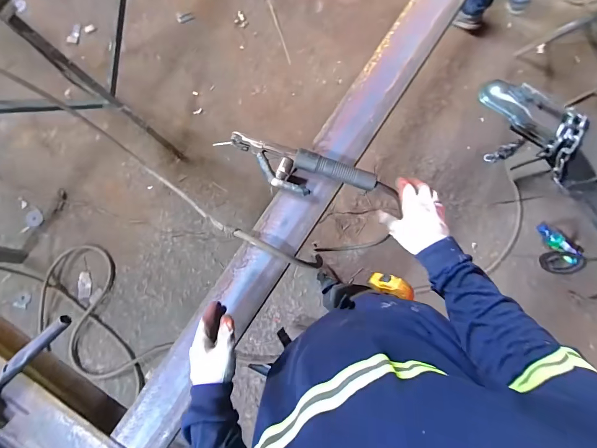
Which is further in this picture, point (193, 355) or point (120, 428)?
point (120, 428)

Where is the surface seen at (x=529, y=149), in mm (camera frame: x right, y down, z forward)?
(951, -304, 1335)

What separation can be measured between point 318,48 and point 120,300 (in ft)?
4.859

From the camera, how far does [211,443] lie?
0.447m

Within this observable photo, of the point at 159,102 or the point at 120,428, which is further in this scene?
the point at 159,102

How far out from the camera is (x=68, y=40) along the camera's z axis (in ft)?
5.180

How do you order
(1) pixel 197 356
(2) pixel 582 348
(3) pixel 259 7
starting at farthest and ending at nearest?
(3) pixel 259 7 → (2) pixel 582 348 → (1) pixel 197 356

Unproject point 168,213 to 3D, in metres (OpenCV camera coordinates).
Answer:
(-0.588, -0.047, 1.471)

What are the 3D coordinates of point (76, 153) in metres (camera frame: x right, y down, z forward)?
(-0.998, -0.316, 1.459)

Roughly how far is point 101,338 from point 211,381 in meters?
1.140

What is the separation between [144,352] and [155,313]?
15.7 centimetres

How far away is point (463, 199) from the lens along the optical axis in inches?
56.87

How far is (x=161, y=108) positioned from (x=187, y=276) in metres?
0.789

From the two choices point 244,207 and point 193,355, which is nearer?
point 193,355

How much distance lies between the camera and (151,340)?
53.49 inches

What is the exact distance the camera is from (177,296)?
138.6 centimetres

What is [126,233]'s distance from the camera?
1445 millimetres

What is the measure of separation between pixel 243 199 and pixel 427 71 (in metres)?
1.078

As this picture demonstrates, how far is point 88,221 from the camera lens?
144.5cm

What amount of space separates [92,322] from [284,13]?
1.699m

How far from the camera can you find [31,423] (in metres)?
0.626

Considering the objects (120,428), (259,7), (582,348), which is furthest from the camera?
(259,7)

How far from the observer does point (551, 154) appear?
3.136 ft
